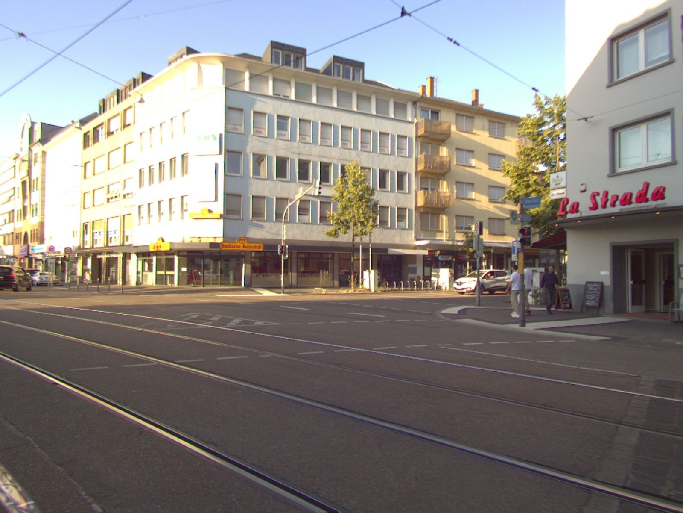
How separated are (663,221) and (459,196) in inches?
1050

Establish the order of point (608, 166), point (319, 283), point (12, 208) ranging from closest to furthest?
point (608, 166) < point (319, 283) < point (12, 208)

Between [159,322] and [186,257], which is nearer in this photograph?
[159,322]

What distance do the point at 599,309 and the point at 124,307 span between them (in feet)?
58.7

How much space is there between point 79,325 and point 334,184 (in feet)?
82.5

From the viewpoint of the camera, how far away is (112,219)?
3965 cm

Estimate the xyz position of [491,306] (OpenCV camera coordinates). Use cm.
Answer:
(677, 217, 1941)

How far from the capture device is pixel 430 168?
36946 mm

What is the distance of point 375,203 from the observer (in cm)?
2986

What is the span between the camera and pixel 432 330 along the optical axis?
11.3 meters

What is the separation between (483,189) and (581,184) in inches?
1010

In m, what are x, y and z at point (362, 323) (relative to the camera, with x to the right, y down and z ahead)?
(0.60, 1.89, 12.46)

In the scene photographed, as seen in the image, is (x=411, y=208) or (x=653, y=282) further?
(x=411, y=208)

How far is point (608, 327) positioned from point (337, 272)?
2297 cm

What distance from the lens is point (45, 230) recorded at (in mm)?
53568

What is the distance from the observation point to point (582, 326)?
12604 millimetres

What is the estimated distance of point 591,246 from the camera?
51.2ft

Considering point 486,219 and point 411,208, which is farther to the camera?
point 486,219

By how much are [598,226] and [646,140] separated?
3.01m

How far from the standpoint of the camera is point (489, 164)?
4157 centimetres

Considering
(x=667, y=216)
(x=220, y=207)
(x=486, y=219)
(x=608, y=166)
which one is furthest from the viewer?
(x=486, y=219)

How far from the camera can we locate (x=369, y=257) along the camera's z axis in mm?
32055

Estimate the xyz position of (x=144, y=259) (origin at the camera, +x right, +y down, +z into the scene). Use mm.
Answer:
(-16583, 251, 35415)
